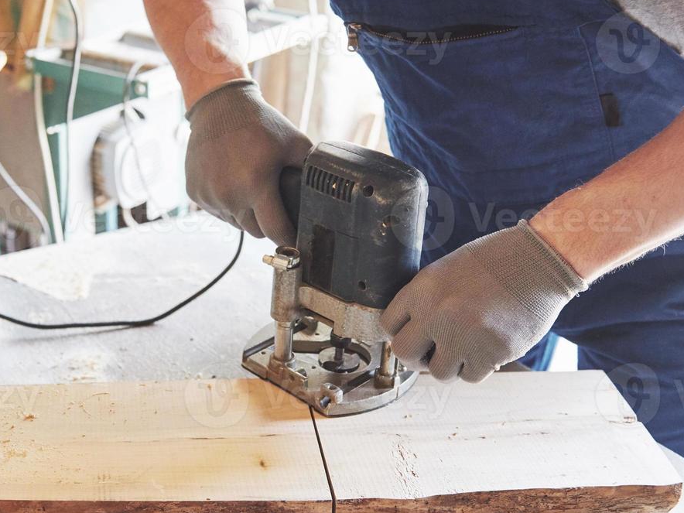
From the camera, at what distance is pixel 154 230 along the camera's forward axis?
148 cm

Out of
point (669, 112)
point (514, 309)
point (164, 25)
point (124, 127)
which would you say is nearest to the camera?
point (514, 309)

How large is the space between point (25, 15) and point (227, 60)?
4.87 feet

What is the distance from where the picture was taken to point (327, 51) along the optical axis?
111 inches

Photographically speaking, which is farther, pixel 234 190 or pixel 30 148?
pixel 30 148

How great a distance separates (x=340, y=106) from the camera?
298 cm

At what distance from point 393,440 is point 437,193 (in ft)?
1.36

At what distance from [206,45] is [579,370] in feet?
2.30

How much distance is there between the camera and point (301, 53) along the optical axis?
292 centimetres

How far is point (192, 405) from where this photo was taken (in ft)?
3.11

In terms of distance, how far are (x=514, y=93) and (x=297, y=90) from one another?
6.69 ft

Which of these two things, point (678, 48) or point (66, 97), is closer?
point (678, 48)

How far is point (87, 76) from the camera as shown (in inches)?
89.7

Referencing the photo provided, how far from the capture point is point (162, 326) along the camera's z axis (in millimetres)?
1198

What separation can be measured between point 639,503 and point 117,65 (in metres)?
1.83

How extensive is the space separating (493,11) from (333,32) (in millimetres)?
1676

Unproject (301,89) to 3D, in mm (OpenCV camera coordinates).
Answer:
(-149, -605, 2989)

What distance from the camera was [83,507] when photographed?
2.58ft

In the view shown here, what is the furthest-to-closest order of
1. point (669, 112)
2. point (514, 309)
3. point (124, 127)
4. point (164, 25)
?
1. point (124, 127)
2. point (164, 25)
3. point (669, 112)
4. point (514, 309)

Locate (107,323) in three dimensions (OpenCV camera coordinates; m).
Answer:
(-0.34, 0.10, 1.17)

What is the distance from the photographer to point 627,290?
3.66 ft

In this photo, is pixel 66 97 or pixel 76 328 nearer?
pixel 76 328

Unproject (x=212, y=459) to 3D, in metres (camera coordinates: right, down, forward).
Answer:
(-0.14, 0.21, 0.87)
